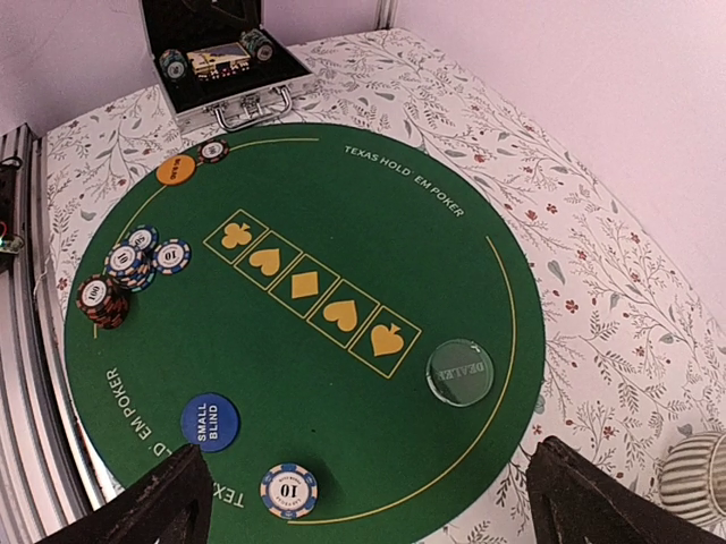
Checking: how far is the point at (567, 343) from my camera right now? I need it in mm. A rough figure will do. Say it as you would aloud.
Three hundred fifty-six millimetres.
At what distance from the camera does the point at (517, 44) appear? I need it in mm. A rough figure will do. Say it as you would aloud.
Five hundred fifteen millimetres.
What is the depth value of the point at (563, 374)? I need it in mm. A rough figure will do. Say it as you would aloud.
Three hundred thirty-seven millimetres.
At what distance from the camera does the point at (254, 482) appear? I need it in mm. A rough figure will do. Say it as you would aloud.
Two hundred fifty-eight millimetres.
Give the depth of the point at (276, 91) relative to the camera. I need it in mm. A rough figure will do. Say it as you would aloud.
Four hundred eighty millimetres.
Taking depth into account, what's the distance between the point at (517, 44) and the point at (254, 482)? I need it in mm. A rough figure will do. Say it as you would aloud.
Six hundred seventy-one millimetres.
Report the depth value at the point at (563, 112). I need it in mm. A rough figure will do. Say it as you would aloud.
Five hundred eleven millimetres.
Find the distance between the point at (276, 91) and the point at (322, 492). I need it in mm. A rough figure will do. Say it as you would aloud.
Four hundred seventy-seven millimetres.
